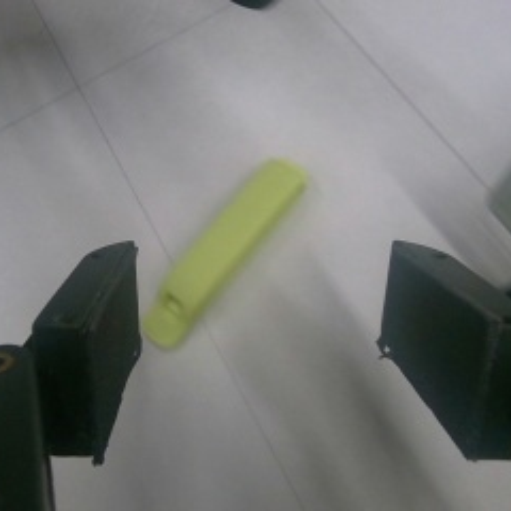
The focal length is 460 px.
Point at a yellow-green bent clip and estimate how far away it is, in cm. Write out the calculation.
Pixel: (224, 248)
Opposite edges: (150, 336), (290, 165)
Span in pixels = √((290 − 150)² + (336 − 165)²) = 221 px
Physical span ≈ 6.6 cm
Distance = focal length × physical span ÷ span in pixels = 460 × 6.6 ÷ 221 = 13.7 cm
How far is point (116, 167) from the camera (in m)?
0.160
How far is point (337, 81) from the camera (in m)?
0.157
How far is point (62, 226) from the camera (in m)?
0.156
